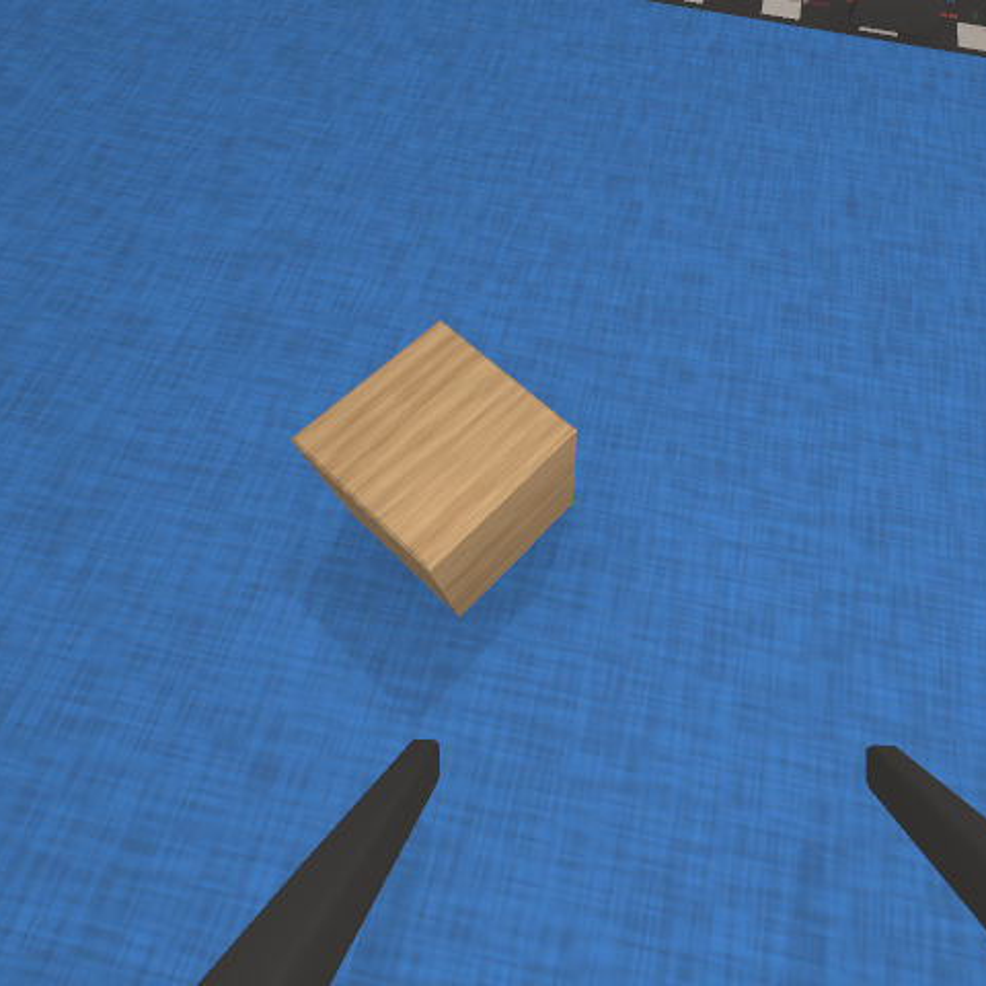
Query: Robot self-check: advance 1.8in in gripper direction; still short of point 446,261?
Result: Yep.
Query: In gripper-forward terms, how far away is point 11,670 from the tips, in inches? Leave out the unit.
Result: 1
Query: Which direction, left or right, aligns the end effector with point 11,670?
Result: left
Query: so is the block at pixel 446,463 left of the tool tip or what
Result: Yep.
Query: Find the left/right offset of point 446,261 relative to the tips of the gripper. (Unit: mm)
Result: left 68
